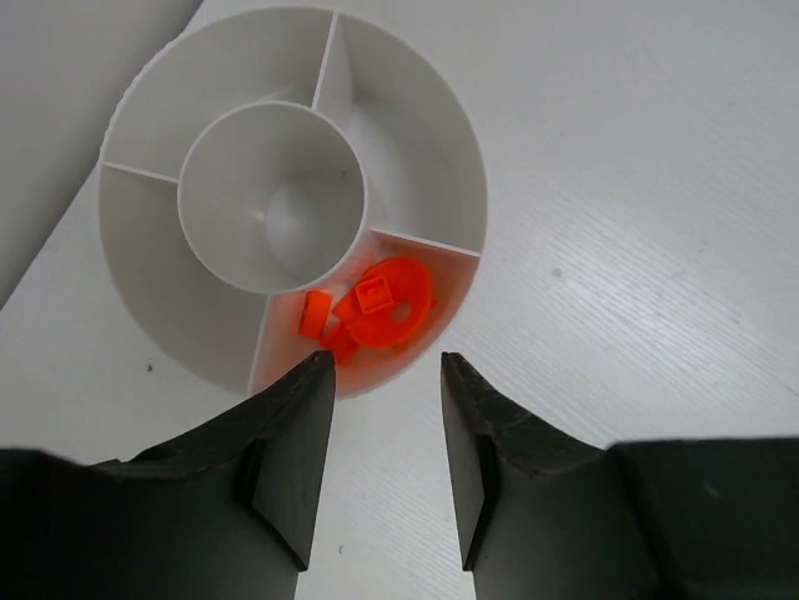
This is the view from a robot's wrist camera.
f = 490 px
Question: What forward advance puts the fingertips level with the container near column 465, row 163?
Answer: about 0.080 meters

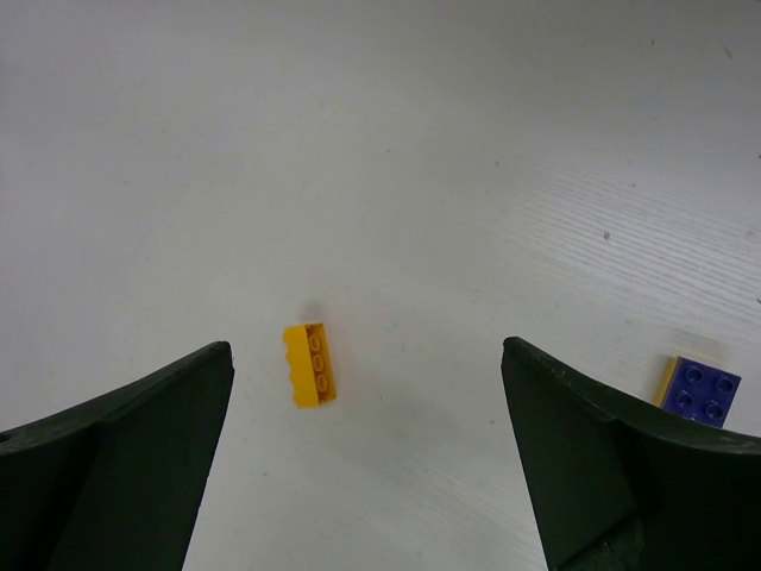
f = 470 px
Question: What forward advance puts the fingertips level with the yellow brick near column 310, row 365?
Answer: about 0.105 meters

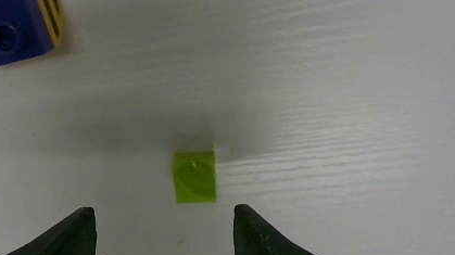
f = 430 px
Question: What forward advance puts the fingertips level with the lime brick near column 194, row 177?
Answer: about 0.022 meters

